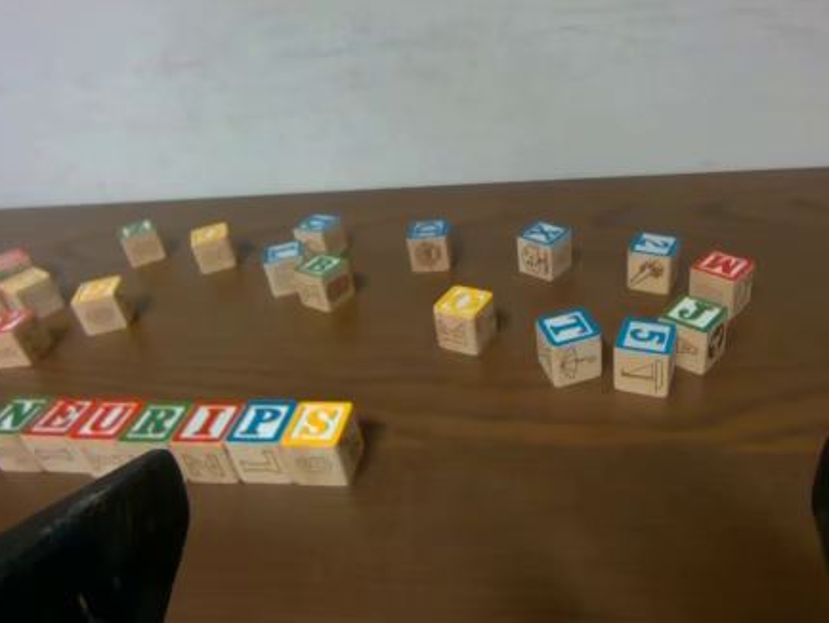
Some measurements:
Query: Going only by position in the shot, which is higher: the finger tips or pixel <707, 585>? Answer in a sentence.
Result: In the shot, the finger tips appear higher than pixel <707, 585>.
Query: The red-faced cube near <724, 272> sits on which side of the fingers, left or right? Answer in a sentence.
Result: To reach the red-faced cube near <724, 272>, the hand has to go right.
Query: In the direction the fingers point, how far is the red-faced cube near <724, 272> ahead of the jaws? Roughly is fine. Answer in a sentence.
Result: The gripper's remaining advance to be level with the red-faced cube near <724, 272> is 29 centimetres.
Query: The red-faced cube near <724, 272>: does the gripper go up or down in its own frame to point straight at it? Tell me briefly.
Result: Go down.
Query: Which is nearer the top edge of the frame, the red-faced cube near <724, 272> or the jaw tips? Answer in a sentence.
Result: The red-faced cube near <724, 272> is nearer the top of the frame than the jaw tips.
